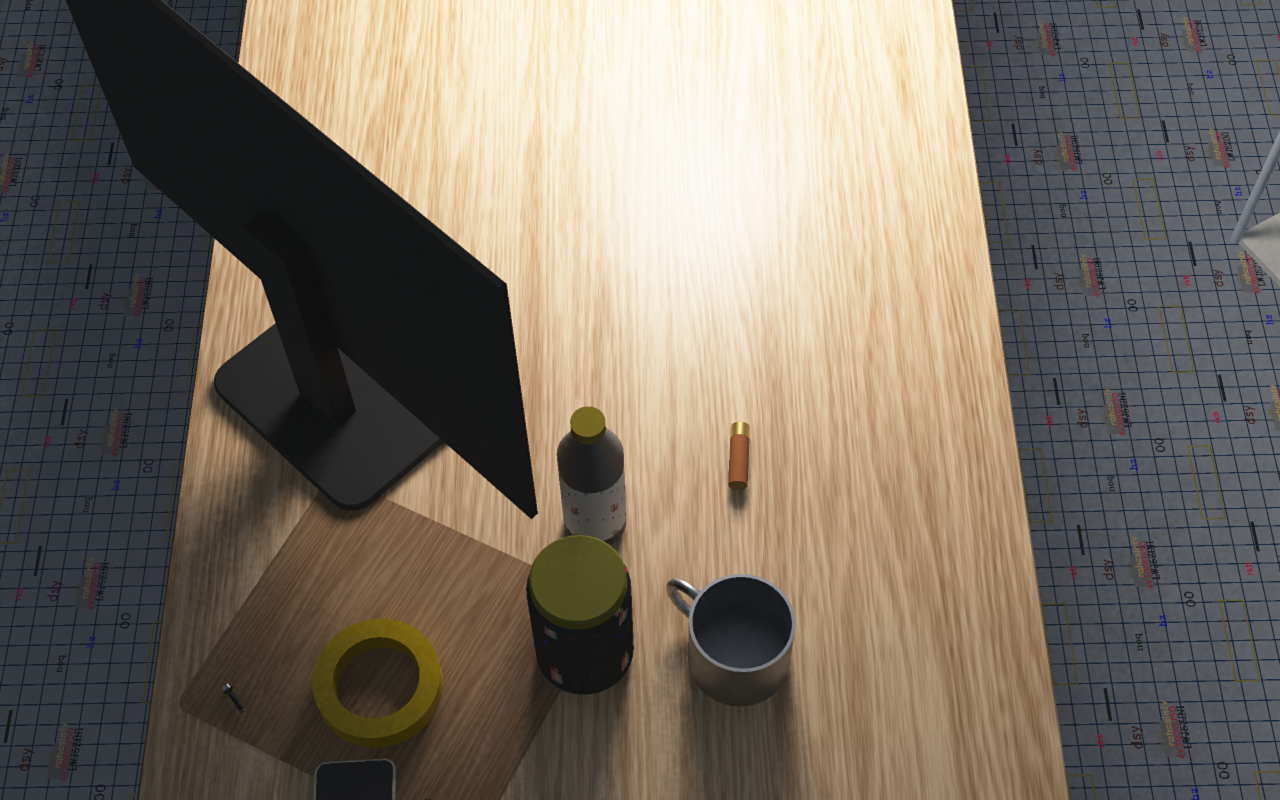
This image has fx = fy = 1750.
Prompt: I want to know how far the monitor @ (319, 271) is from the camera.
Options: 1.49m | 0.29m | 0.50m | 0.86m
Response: 1.49m

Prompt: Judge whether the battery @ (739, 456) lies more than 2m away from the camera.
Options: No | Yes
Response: No

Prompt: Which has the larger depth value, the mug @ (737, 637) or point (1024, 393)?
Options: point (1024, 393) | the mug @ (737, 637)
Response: point (1024, 393)

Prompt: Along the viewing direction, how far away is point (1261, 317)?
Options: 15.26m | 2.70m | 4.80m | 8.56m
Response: 2.70m

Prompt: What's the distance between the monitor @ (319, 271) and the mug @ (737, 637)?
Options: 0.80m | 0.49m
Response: 0.49m

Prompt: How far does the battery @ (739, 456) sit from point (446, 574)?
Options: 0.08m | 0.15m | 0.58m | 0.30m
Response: 0.30m

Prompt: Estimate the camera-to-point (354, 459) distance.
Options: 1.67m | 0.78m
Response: 1.67m

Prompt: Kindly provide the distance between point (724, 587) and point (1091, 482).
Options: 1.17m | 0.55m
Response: 1.17m

